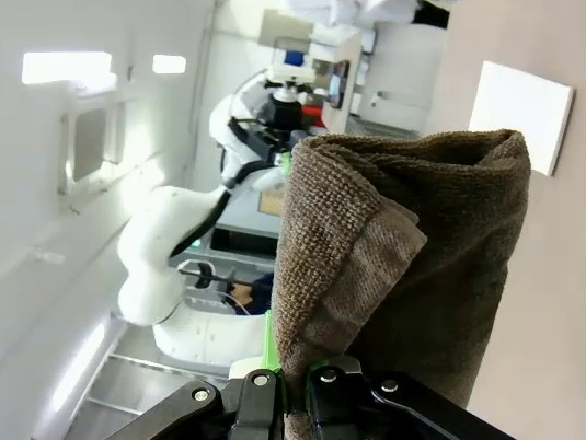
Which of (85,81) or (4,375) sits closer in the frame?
(4,375)

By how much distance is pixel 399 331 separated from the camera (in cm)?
12.4

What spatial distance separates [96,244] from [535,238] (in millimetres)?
3238

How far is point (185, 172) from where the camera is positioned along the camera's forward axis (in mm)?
5031

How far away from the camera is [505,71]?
0.402 metres

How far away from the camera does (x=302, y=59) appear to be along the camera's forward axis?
5.112m

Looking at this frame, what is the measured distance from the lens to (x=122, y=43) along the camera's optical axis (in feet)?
9.091

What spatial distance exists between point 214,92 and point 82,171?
292.8 centimetres

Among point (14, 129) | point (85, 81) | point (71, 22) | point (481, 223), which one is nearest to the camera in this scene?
point (481, 223)

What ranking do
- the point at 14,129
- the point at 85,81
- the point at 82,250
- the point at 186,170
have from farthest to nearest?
the point at 186,170 → the point at 82,250 → the point at 85,81 → the point at 14,129

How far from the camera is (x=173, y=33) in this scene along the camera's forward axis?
3.774 meters

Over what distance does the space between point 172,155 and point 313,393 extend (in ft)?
15.555

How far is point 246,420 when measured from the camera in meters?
0.089

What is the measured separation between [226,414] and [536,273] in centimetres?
42.6

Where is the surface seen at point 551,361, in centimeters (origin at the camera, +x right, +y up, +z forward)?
(27.1, -14.9, 33.9)

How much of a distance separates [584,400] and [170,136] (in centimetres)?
455.5

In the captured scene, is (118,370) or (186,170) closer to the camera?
(118,370)

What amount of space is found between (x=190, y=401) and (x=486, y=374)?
0.479m

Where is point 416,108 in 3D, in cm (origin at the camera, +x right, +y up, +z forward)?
(85.1, 75.6, 258.4)

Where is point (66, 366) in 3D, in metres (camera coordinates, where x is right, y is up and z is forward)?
(-1.765, -1.158, 2.642)

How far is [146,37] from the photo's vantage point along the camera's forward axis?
317.2 cm

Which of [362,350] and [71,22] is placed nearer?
[362,350]

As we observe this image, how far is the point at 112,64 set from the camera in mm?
2721
